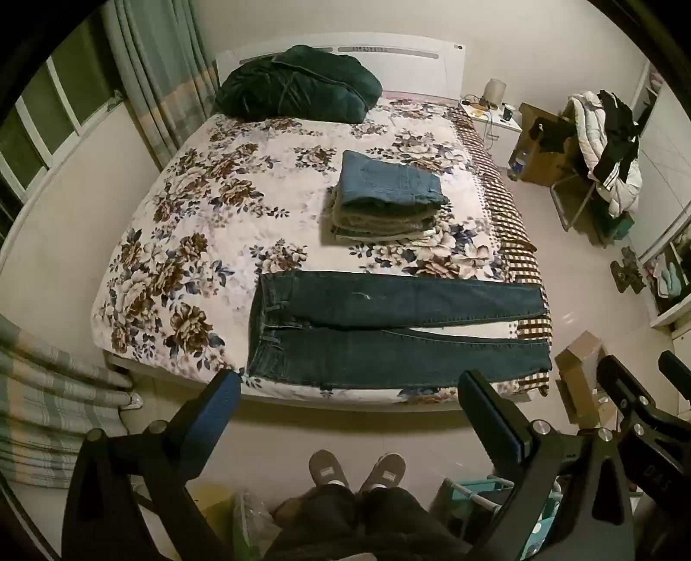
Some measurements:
So how far away from us is the point at column 416, row 118 in this picture (centimetres)? -> 117.5
How far would I have to move to get from the point at column 322, row 414 to the point at column 350, row 439 in a straight line (centimetres)? -> 14.9
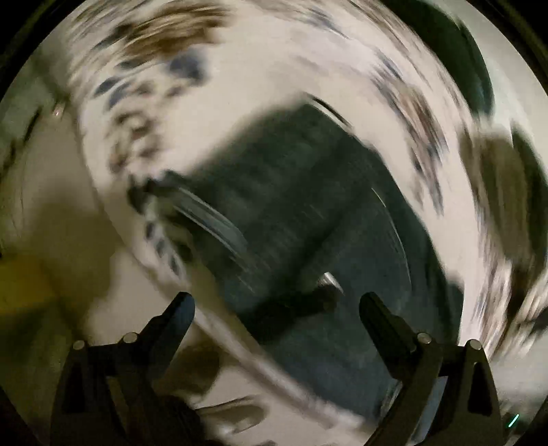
So how far away from us is the point at column 187, row 193 in this picture (centimetres)? -> 12.7
How far would I have to move to get from the point at column 273, row 125 to the point at column 153, row 70 in a straight line (centimetres)? -> 13.0
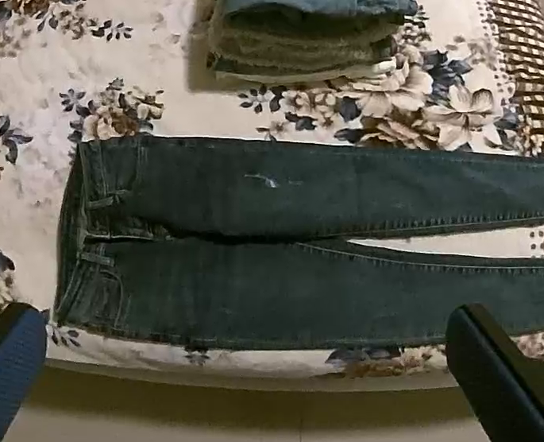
So how far away from us is the point at column 103, row 352 in this picture (centimetres)? -> 65.0
How far would I have to move to get from the point at column 147, row 87 to the point at column 103, row 352 in a straight line (centimetres)? -> 42.1
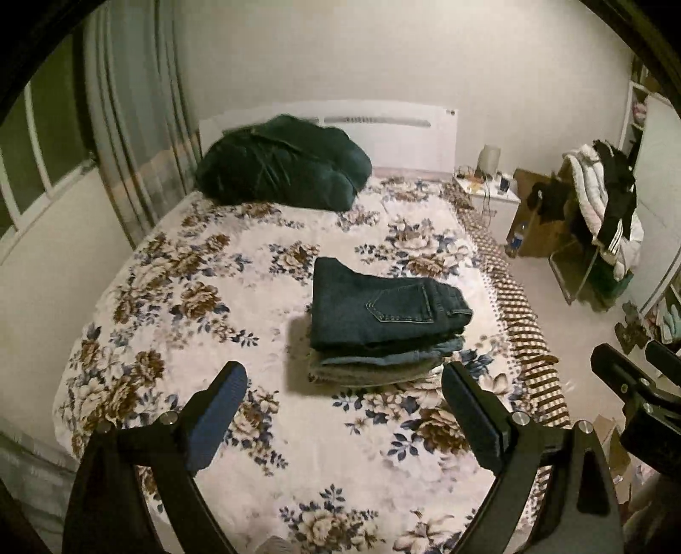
So how far away from us is the point at column 280, row 69 in this picture (centimetres)? -> 113.4
How far would I have to move to get from the point at column 517, row 226 to the point at column 540, row 323 in a straight line (centimetres)? -> 68.7
